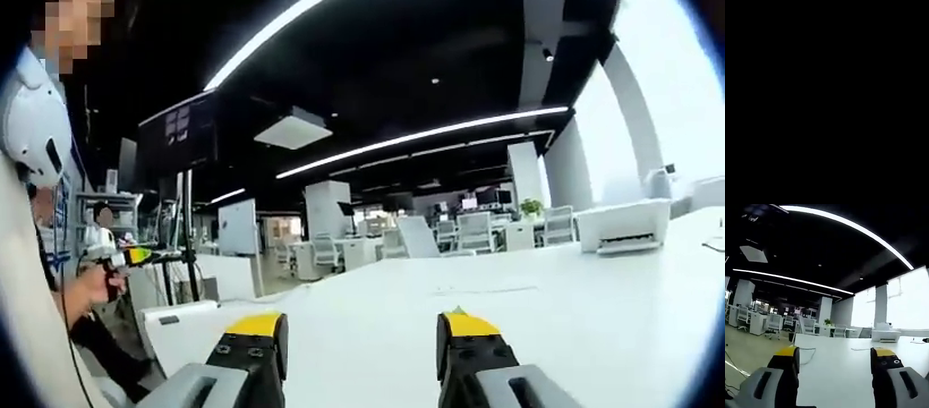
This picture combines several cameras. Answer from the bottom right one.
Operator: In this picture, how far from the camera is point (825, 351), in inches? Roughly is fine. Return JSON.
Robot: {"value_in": 24}
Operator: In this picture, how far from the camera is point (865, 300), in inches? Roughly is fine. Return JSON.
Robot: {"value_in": 167}
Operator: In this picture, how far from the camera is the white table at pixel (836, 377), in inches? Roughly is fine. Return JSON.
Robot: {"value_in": 11}
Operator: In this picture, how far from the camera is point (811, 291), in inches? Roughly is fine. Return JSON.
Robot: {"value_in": 223}
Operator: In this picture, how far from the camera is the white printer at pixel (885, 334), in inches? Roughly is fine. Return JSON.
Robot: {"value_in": 44}
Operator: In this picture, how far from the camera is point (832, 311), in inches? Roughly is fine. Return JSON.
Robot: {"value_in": 294}
